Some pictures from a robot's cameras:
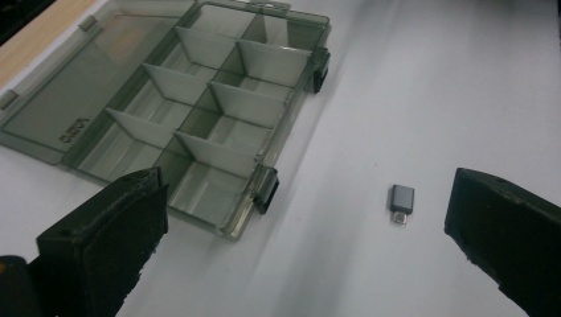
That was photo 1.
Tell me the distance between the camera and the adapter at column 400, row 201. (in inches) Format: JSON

{"answer_in": 7.8}

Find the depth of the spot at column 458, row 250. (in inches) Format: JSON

{"answer_in": 7.5}

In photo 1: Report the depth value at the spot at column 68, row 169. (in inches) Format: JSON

{"answer_in": 7.7}

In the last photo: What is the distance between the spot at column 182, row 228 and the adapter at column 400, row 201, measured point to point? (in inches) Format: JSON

{"answer_in": 6.1}

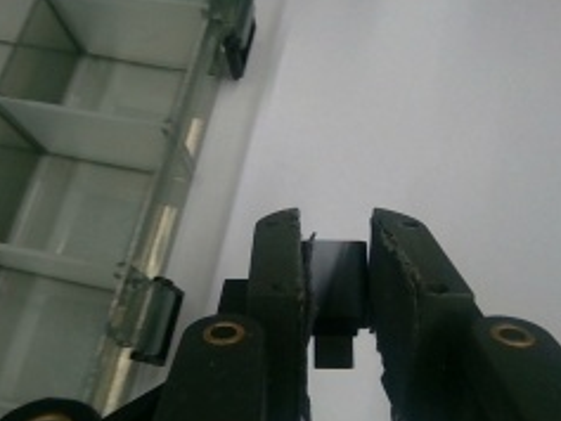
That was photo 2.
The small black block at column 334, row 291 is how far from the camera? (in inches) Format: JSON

{"answer_in": 3.5}

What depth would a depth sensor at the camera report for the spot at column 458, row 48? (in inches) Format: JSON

{"answer_in": 8.9}

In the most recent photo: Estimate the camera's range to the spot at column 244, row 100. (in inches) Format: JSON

{"answer_in": 8.6}

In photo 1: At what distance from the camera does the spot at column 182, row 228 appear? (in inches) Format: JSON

{"answer_in": 8.2}

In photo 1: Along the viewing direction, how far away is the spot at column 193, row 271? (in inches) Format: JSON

{"answer_in": 7.7}

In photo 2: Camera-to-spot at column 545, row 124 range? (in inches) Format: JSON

{"answer_in": 8.3}

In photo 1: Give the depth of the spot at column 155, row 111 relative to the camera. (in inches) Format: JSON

{"answer_in": 10.3}

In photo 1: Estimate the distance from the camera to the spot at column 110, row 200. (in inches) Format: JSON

{"answer_in": 2.6}

